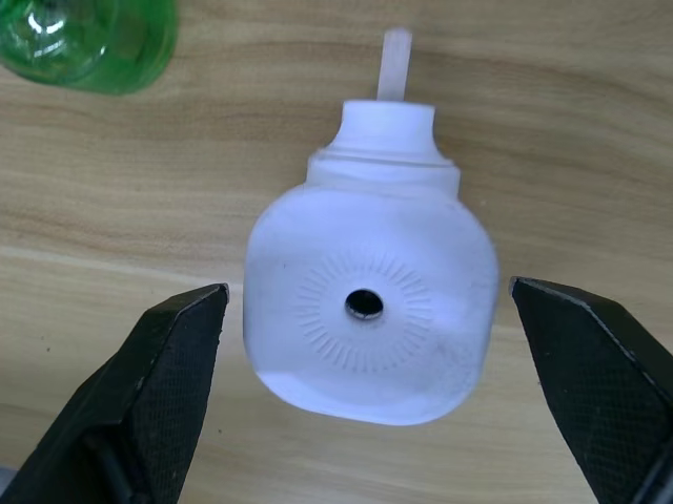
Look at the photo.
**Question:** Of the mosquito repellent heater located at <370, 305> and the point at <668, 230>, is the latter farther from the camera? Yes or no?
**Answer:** yes

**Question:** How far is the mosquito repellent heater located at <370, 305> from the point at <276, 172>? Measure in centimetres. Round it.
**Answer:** 6 centimetres

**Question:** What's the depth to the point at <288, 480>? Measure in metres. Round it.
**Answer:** 0.16 metres

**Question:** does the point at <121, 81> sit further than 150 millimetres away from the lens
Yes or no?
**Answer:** no

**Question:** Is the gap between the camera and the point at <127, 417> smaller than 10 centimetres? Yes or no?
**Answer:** yes

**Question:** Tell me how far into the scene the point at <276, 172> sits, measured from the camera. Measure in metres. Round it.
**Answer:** 0.13 metres

